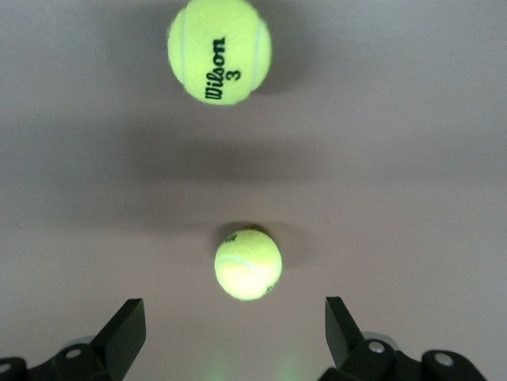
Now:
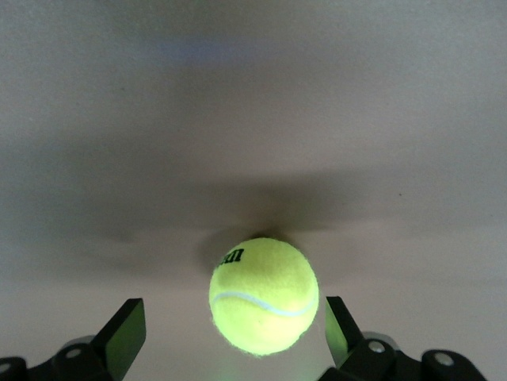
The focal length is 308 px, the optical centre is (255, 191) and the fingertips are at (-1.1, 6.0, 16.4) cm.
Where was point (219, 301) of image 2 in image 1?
[221, 262]
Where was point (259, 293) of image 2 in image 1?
[244, 258]
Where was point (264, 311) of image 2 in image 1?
[246, 268]
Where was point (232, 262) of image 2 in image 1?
[229, 241]
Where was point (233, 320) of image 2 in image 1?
[228, 273]
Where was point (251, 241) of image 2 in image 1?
[242, 230]
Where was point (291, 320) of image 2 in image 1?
[262, 276]
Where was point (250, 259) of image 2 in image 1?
[240, 240]
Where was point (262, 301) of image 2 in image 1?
[245, 262]
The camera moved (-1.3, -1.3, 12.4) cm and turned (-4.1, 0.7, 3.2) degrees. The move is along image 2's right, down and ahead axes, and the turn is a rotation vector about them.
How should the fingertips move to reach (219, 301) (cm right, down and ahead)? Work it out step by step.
Match in image 1: (221, 262)
Lens distortion: small
Without the rotation = (221, 262) rotated by (4.1, -0.7, -3.2) degrees = (221, 241)
Shift in y = 241 − 301 = -60 px
Pixels from centre = 241 − 191 = 50 px
Depth = (focal length × move down − pixels from centre × move ahead) / shift = (308 × (-1.3) − 50 × 12.4) / (-60) = (-400.4 − 620) / (-60) = -1020.4 / (-60) = 17.0 cm
Right of the camera = (x − centre x) × depth / focal length = (219 − 255) × 17.0 / 308 = -2.0 cm
Down from the camera = (y − centre y) × depth / focal length = (301 − 191) × 17.0 / 308 = 6.1 cm
From the fingertips = (right, down, depth) − fingertips = (-2.0, 6.1, 17.0) − (-1.1, 6.0, 16.4) = (-0.9, 0.1, 0.6) cm
Between the fingers? maybe
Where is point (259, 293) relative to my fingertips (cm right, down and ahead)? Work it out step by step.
Match in image 1: (244, 258)
Lens distortion: small
Without the rotation = (244, 258) rotated by (4.1, -0.7, -3.2) degrees = (243, 236)
Shift in y = 236 − 293 = -57 px
Pixels from centre = 236 − 191 = 45 px
Depth = (focal length × move down − pixels from centre × move ahead) / shift = (308 × (-1.3) − 45 × 12.4) / (-57) = (-400.4 − 558) / (-57) = -958.4 / (-57) = 16.8 cm
Right of the camera = (x − centre x) × depth / focal length = (259 − 255) × 16.8 / 308 = 0.2 cm
Down from the camera = (y − centre y) × depth / focal length = (293 − 191) × 16.8 / 308 = 5.6 cm
From the fingertips = (right, down, depth) − fingertips = (0.2, 5.6, 16.8) − (-1.1, 6.0, 16.4) = (1.3, -0.4, 0.4) cm
Between the fingers? yes
